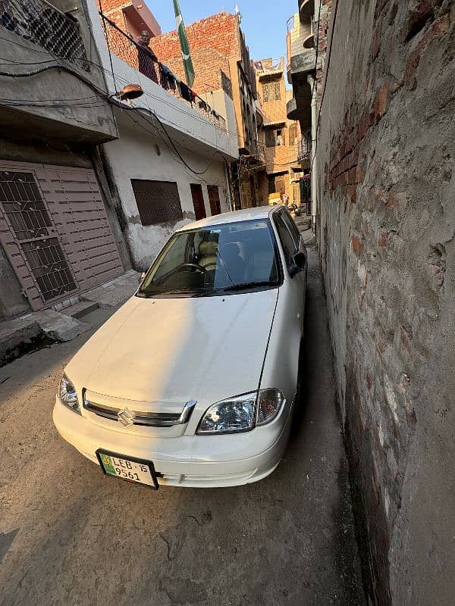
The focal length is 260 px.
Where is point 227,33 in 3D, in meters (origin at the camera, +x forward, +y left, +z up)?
(13.56, -0.02, 13.89)

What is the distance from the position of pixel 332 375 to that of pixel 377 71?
2422mm

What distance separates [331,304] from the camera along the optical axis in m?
3.06

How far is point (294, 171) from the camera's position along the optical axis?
23938 millimetres

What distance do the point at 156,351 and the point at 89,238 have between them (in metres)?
5.00

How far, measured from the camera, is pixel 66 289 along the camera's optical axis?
208 inches

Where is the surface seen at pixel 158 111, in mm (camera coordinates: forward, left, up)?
(7102, 1873, 5167)

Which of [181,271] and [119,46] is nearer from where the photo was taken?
[181,271]

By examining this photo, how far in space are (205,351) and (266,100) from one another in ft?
93.7

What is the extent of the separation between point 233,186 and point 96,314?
43.5 feet

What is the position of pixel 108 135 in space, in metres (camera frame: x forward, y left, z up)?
(5.39, 2.45, 3.44)

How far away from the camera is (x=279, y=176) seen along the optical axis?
24.7 meters

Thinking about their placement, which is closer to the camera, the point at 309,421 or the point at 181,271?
the point at 309,421

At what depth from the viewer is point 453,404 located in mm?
573

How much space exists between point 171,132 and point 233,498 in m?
9.38

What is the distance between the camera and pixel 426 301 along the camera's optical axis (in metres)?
0.69

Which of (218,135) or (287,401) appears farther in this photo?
(218,135)

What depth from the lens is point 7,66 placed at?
3604 millimetres

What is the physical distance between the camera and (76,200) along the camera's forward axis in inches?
218

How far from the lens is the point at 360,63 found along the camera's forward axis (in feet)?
4.38

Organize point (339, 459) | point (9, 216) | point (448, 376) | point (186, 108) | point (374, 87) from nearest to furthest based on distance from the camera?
point (448, 376) → point (374, 87) → point (339, 459) → point (9, 216) → point (186, 108)

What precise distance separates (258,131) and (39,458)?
83.5ft

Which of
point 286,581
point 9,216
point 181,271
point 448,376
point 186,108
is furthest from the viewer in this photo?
point 186,108
